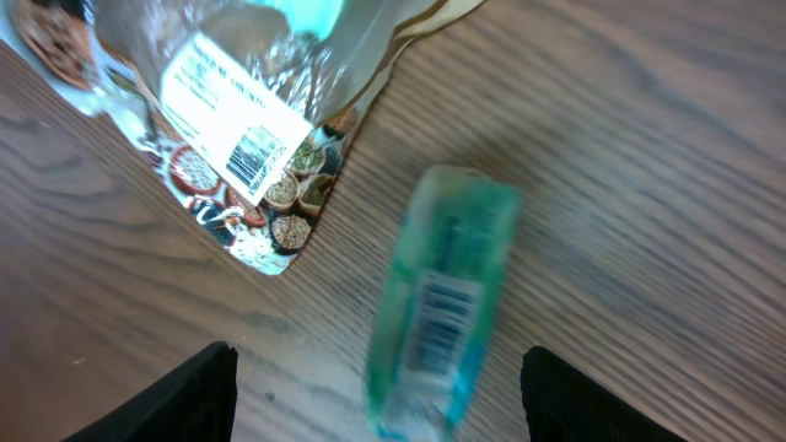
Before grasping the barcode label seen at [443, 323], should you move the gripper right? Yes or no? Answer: yes
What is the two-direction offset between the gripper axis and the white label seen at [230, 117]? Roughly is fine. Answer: left by 5 cm and up by 5 cm
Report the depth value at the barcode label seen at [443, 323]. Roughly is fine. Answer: 11 cm
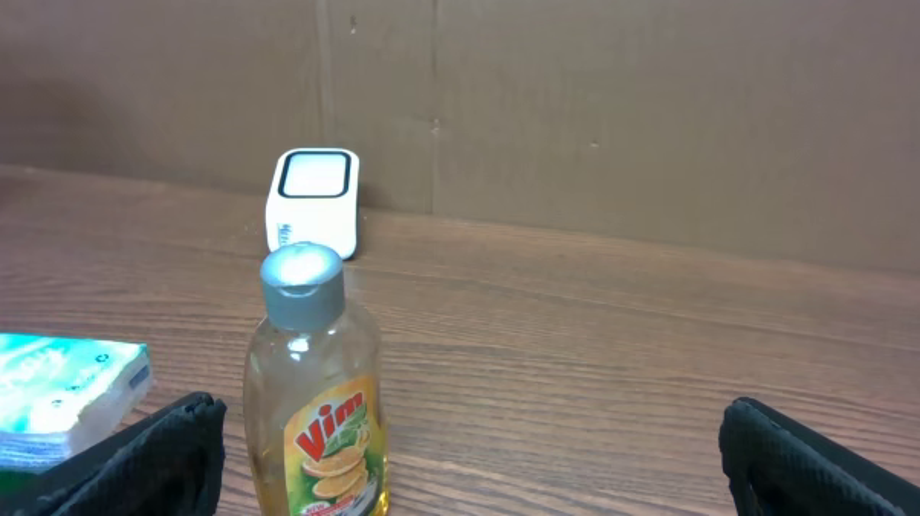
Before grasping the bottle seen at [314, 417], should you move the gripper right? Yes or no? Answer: no
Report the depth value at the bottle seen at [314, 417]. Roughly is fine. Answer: 20 cm
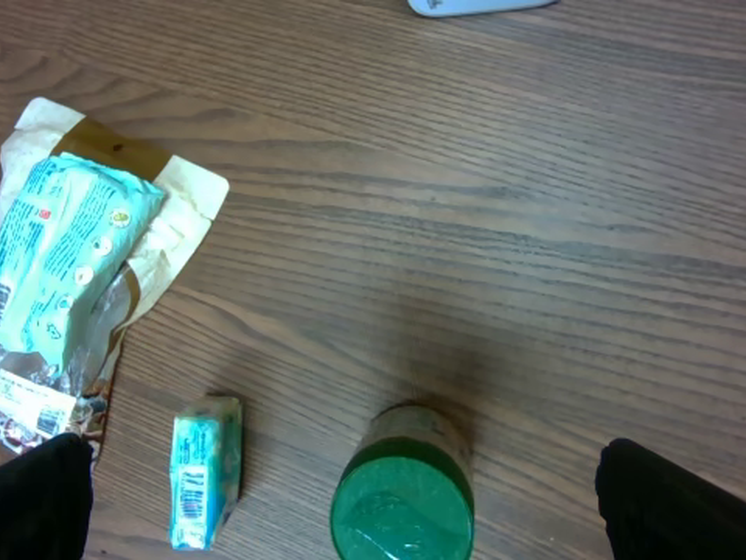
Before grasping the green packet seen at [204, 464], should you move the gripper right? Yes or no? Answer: no
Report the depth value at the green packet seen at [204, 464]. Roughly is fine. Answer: 28 cm
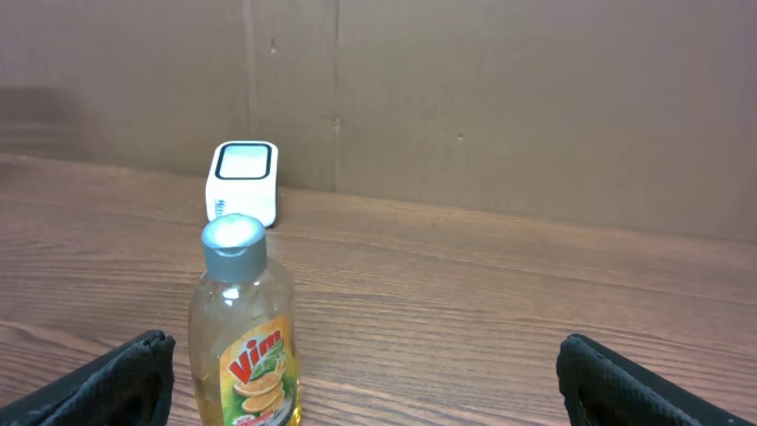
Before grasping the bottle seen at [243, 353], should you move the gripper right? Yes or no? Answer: no
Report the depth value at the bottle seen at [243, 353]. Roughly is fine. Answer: 21 cm
